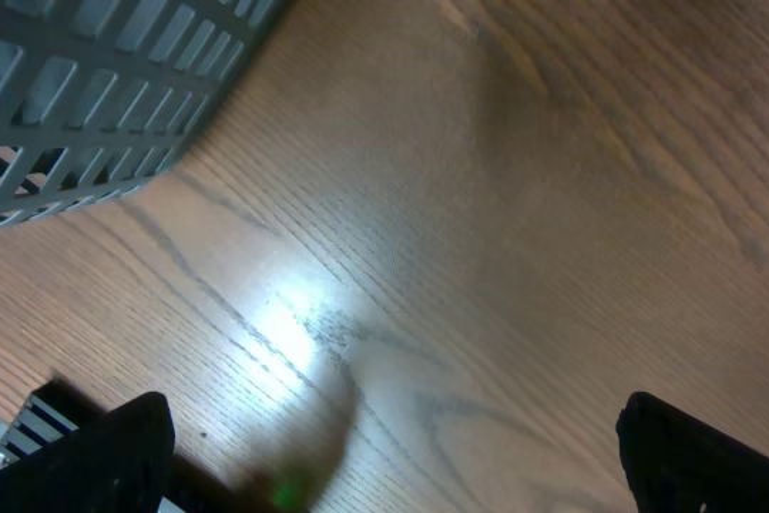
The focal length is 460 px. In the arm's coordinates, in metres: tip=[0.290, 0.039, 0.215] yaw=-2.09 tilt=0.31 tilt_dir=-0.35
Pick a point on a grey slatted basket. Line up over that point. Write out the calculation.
Grey slatted basket: at (81, 84)
Where the gripper would land: (407, 257)
Offset right in the picture ~ -0.116 m
Offset up in the picture ~ 0.084 m
Picture right, in the arm's axes = (cos(yaw), sin(yaw)) = (cos(-2.09), sin(-2.09)) = (-0.496, -0.868)
Picture up, in the arm's axes = (-sin(yaw), cos(yaw)) = (0.868, -0.496)
Move = offset right * picture right + offset up * picture up = -0.116 * (-0.496, -0.868) + 0.084 * (0.868, -0.496) = (0.130, 0.059) m
New position = tip + move = (0.290, 0.039) + (0.130, 0.059) = (0.420, 0.098) m
Distance to move = sqrt(0.130**2 + 0.059**2) = 0.143 m
Already lined up (within 0.02 m)? 0.143 >= 0.02, so no
